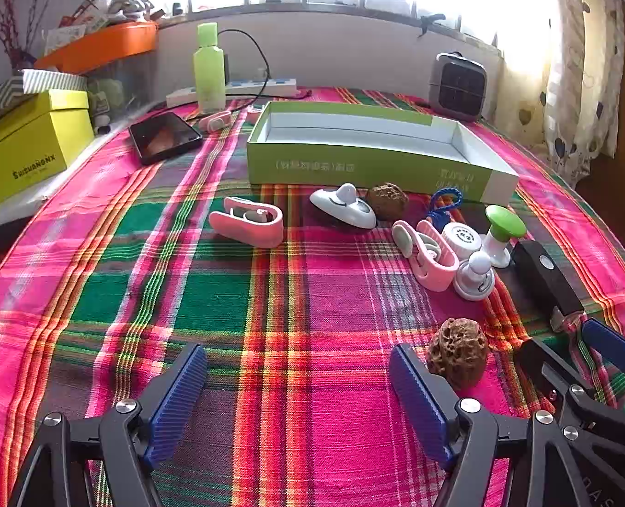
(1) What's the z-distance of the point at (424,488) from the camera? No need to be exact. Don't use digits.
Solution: Seventy-four millimetres
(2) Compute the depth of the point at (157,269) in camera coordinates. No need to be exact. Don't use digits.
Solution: One hundred fifty-one millimetres
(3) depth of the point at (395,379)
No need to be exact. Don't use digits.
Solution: One hundred three millimetres
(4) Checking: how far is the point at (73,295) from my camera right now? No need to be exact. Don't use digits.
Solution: One hundred thirty-one millimetres
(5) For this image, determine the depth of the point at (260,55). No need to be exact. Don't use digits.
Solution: Five hundred fifty-eight millimetres
